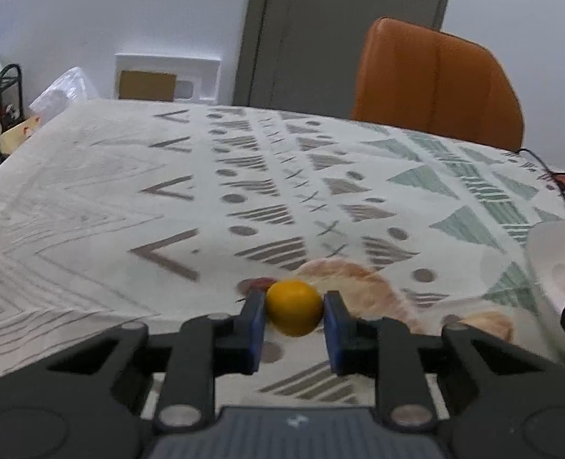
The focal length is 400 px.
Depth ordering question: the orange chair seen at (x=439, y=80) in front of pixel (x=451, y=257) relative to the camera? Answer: Nope.
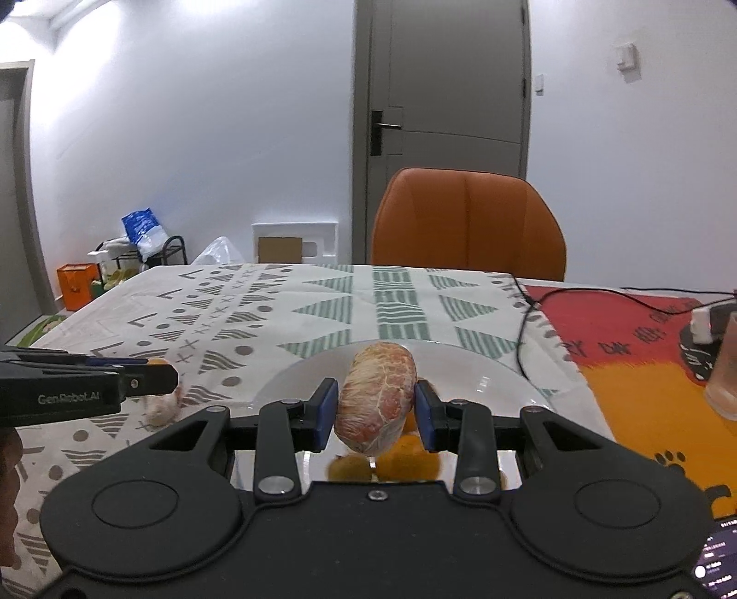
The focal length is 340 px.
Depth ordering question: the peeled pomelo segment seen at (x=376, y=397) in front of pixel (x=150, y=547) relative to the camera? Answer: Nope.
